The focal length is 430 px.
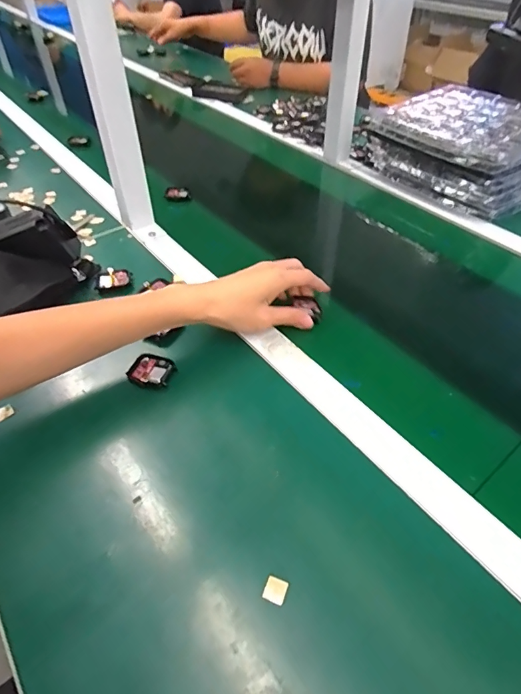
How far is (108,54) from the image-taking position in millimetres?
520

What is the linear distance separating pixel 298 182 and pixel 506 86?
2.309 feet

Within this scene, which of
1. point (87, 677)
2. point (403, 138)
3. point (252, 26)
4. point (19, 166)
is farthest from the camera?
point (252, 26)

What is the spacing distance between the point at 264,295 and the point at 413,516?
0.26 m

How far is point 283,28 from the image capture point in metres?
1.25

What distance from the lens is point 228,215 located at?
66.12 inches

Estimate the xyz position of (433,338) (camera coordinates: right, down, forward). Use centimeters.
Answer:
(37.3, -2.0, 91.0)

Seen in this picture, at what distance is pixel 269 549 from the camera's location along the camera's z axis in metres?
0.35

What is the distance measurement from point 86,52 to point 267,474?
1.723ft

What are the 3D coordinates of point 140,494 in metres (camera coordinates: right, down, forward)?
(-0.103, 0.126, 0.388)

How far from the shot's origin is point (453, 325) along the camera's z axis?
87.7cm

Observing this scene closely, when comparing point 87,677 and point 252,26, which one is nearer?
point 87,677

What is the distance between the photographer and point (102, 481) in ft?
1.31

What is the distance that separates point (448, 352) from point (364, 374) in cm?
20.8

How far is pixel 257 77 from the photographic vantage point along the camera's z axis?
4.053ft

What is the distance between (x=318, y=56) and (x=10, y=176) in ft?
2.97

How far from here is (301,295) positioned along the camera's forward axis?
55.3 cm

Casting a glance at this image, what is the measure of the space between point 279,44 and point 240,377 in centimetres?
127.2

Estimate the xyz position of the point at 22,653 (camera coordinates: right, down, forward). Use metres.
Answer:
(-0.159, 0.205, 0.313)

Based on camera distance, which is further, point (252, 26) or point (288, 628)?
point (252, 26)

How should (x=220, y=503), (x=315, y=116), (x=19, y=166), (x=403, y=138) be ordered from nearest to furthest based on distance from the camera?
(x=220, y=503)
(x=403, y=138)
(x=19, y=166)
(x=315, y=116)

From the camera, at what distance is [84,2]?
18.37 inches

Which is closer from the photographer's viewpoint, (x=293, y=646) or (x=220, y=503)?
(x=293, y=646)
